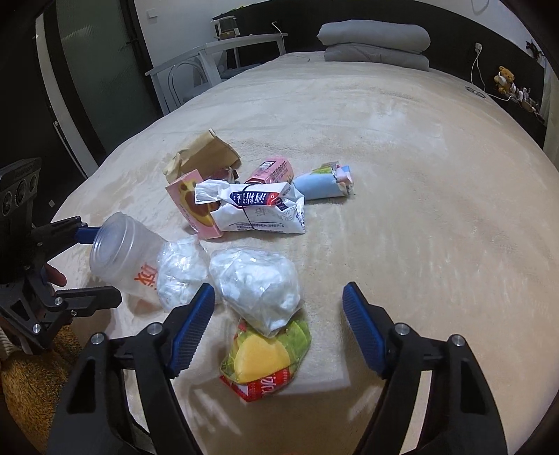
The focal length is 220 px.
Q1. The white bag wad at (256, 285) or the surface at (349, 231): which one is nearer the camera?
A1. white bag wad at (256, 285)

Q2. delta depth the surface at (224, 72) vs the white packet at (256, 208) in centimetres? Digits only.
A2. 136.4

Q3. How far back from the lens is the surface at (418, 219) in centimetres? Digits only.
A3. 17.0

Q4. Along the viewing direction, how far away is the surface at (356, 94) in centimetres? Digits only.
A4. 36.5

